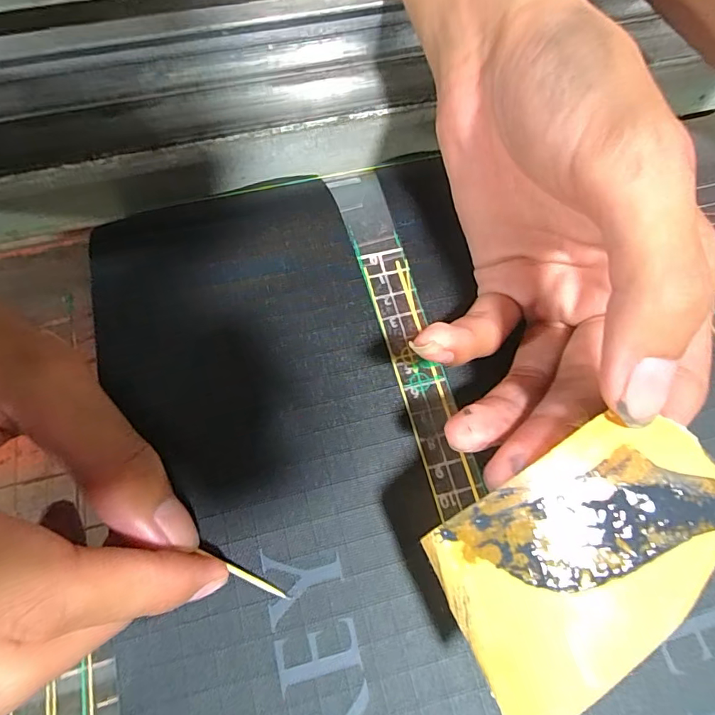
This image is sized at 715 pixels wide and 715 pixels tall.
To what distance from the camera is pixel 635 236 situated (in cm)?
10.0

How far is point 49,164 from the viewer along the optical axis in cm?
21.6

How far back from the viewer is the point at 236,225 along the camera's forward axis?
206mm

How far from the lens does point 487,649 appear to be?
0.107 meters

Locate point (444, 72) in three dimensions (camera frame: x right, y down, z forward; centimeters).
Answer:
(3.0, -9.8, 16.2)

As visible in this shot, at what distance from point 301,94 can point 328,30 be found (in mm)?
30

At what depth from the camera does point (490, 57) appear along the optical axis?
0.141 metres

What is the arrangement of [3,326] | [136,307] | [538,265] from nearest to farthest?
1. [3,326]
2. [538,265]
3. [136,307]

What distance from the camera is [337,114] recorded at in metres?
0.227

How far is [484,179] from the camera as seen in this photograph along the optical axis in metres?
0.160

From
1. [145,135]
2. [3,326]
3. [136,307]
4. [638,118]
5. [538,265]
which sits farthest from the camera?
[145,135]

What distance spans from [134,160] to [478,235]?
0.160 metres

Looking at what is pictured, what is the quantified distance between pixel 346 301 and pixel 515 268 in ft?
0.214

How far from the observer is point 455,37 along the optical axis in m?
0.159

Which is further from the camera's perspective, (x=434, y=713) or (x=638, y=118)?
(x=434, y=713)

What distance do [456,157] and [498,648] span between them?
14.8 centimetres

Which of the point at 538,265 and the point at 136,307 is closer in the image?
the point at 538,265

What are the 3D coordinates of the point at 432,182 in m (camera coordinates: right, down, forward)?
(0.033, -0.077, 0.207)

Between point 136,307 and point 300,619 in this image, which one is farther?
point 136,307

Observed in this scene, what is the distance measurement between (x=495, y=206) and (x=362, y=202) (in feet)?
0.217

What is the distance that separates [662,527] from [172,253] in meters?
0.193

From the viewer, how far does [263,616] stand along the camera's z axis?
0.475 ft

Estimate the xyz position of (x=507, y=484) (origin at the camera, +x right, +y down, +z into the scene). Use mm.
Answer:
(36, 30, 109)
